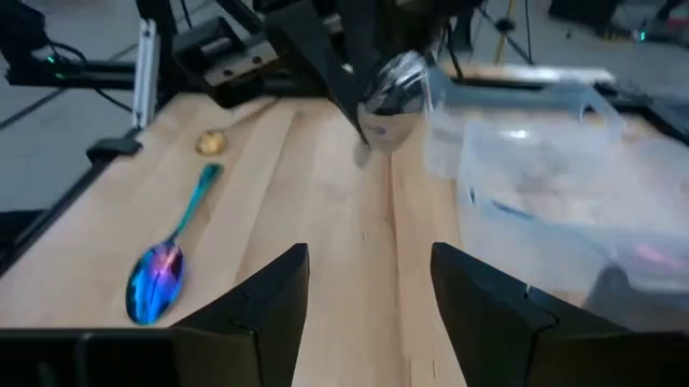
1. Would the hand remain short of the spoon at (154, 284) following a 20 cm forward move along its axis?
no
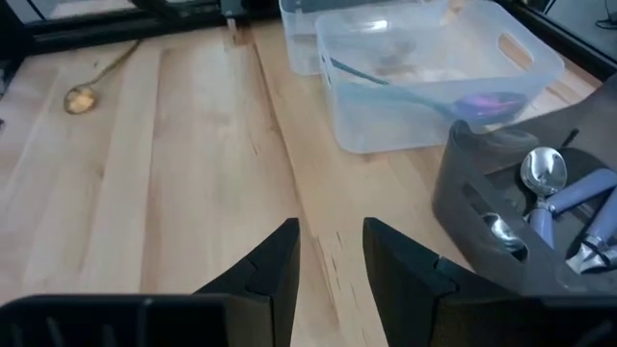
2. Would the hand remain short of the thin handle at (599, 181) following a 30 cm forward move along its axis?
no
